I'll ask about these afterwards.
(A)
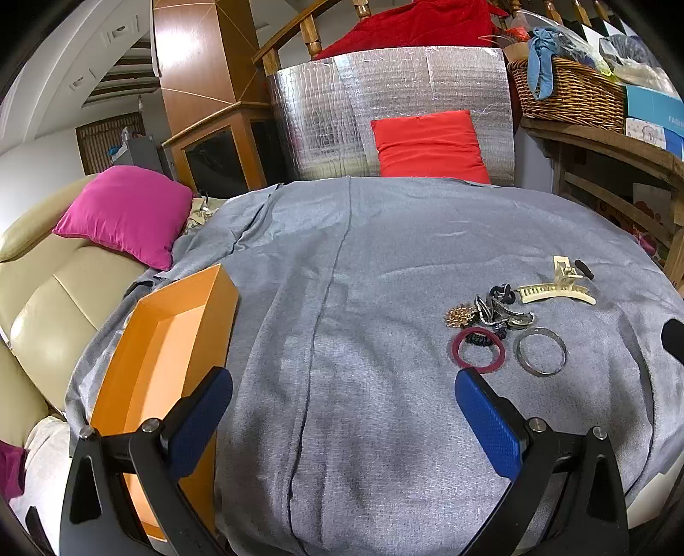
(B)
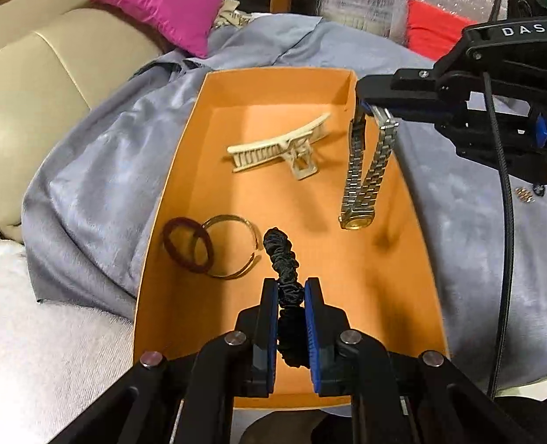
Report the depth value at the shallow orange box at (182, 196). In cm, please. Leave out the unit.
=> 24.0
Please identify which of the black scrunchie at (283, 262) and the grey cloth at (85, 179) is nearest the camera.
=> black scrunchie
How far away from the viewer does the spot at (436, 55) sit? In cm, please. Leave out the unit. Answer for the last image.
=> 68.5
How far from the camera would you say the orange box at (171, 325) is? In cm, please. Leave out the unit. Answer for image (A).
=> 37.7
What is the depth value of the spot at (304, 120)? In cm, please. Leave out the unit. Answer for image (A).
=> 92.2
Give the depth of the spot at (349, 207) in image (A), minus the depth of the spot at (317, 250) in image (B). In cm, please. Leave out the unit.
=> 40.4
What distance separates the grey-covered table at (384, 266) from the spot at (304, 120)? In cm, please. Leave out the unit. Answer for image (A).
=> 88.4
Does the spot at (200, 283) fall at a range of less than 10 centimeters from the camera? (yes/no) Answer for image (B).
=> no
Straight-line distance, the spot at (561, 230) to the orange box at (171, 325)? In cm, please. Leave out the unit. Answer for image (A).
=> 76.0
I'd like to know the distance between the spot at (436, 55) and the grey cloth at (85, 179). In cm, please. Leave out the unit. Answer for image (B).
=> 104.9
